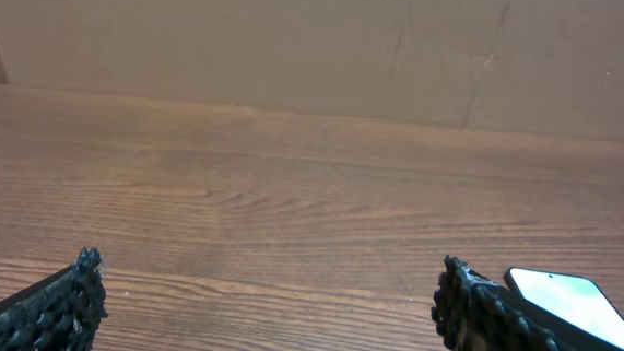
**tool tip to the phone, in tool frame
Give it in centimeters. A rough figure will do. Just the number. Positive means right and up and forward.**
[+25, -17, +15]

